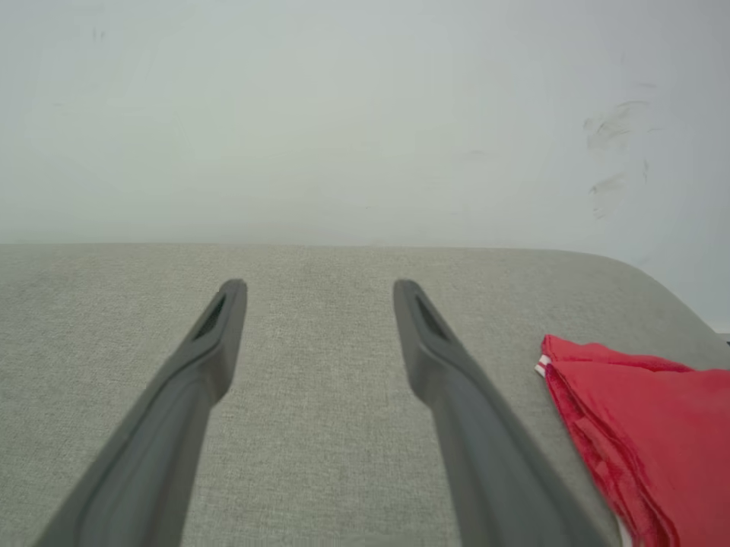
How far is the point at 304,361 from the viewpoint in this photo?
0.981ft

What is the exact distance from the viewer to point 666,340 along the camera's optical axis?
35.7 cm

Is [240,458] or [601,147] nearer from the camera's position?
[240,458]

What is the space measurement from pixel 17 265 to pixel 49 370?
0.254 metres

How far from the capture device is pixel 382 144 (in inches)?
22.56

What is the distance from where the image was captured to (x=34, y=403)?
0.810 ft

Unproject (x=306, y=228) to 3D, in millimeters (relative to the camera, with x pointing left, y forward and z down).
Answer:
(103, 649, -80)

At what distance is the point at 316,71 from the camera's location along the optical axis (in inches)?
20.25

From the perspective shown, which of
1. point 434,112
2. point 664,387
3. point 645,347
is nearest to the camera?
point 664,387

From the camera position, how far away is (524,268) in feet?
1.477

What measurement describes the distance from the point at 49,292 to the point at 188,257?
0.500 ft

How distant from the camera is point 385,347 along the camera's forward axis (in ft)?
1.044

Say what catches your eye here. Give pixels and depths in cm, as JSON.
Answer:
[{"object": "garment", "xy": [674, 433], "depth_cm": 24.2}]

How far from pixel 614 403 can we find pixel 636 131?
1.585ft

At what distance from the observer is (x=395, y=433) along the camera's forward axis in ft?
0.836

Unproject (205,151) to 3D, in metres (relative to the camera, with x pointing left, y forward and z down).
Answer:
(0.256, 0.571, -0.198)

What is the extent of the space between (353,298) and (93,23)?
1.772 ft

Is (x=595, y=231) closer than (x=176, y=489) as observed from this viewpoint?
No
